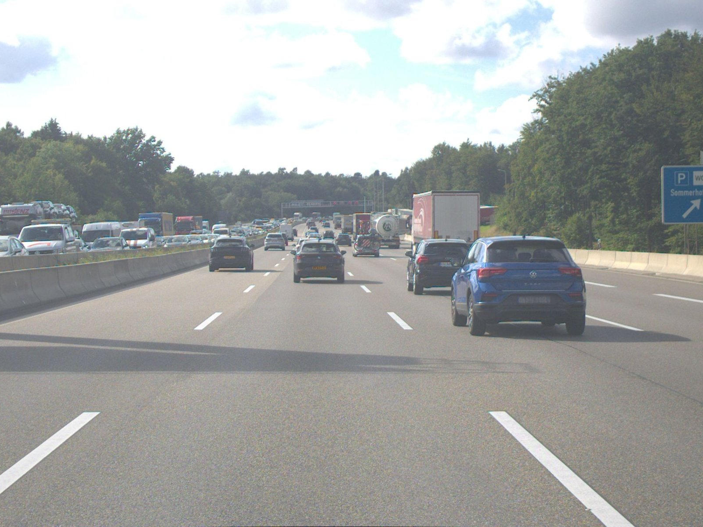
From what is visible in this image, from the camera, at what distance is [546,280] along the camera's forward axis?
70.9 feet

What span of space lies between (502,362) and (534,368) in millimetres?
826

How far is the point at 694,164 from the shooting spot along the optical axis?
6531cm

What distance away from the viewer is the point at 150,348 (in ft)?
67.5

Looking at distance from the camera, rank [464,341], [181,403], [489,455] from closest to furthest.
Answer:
[489,455], [181,403], [464,341]

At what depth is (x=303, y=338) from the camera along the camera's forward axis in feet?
75.3

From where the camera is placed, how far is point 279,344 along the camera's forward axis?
21456 millimetres

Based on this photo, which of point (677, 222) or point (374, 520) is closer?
point (374, 520)

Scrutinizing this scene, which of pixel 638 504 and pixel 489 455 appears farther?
pixel 489 455

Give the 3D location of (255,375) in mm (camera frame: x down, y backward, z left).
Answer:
(1244, -16849, 1075)

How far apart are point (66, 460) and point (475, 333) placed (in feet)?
47.2

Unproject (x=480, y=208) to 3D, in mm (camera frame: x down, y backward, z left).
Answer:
(-2859, -78707, -6697)

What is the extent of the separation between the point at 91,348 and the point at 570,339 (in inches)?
284

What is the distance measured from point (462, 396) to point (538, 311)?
722 centimetres

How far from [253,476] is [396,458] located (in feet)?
4.03

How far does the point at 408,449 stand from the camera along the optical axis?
10.9 m

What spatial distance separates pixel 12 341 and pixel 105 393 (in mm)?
7922

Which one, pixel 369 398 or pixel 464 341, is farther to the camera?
pixel 464 341

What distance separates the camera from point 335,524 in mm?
8139

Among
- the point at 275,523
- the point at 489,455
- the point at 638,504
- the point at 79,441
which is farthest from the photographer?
the point at 79,441

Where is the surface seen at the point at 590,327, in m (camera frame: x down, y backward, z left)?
(0.92, -22.04, -3.48)

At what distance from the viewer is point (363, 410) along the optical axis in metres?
13.3

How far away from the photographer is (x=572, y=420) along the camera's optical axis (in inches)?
494
